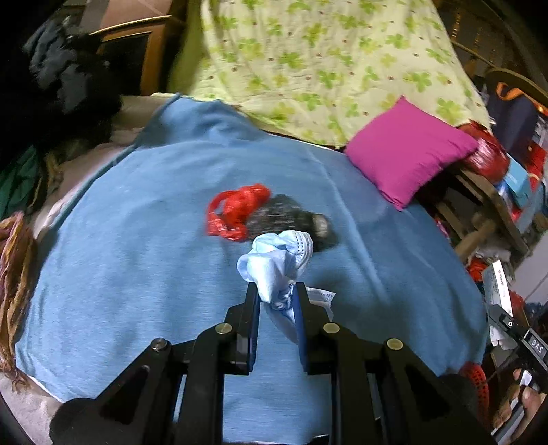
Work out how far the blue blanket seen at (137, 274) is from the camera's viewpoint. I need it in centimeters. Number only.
20.3
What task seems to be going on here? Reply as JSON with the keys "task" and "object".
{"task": "picking up or putting down a crumpled item with a gripper", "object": "crumpled light blue and white item"}
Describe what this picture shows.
A black gripper is over a blue-covered surface with a few small crumpled items on it, with a magenta pillow and a leafy patterned fabric behind them.
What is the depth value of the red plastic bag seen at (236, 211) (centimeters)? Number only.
29.7
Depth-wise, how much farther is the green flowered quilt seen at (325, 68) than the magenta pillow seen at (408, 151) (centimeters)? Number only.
25.7
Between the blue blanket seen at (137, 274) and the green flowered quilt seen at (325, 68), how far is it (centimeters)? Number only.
108.1
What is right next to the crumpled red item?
A crumpled dark grey or black item lies right next to it.
